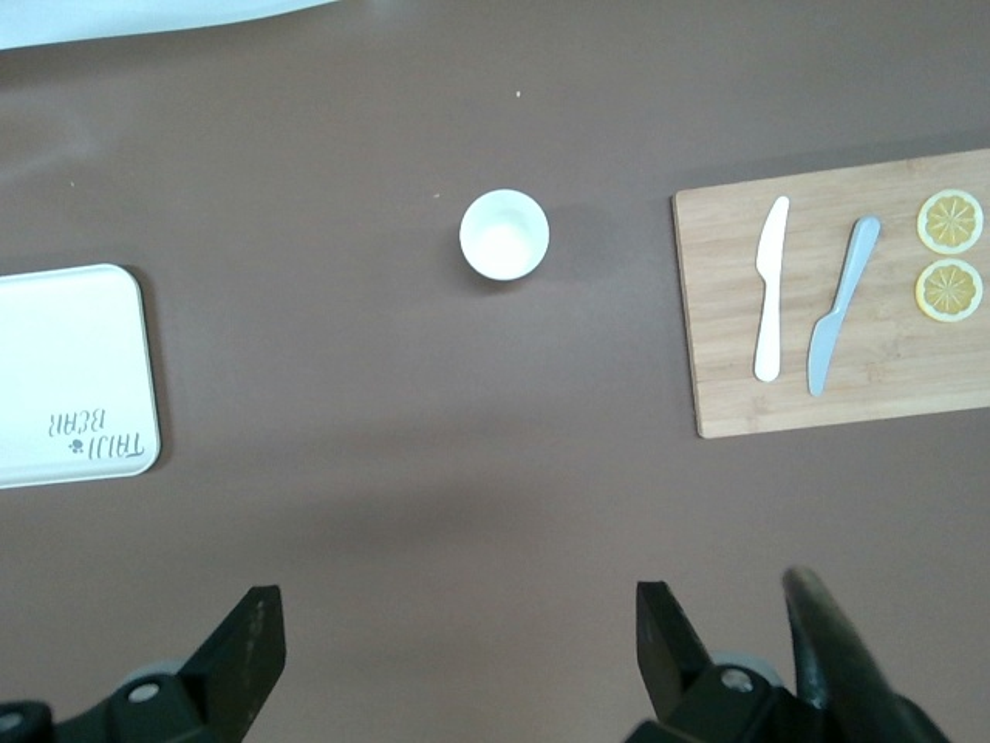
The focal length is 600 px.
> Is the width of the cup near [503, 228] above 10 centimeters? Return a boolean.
False
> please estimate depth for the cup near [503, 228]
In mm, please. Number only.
558
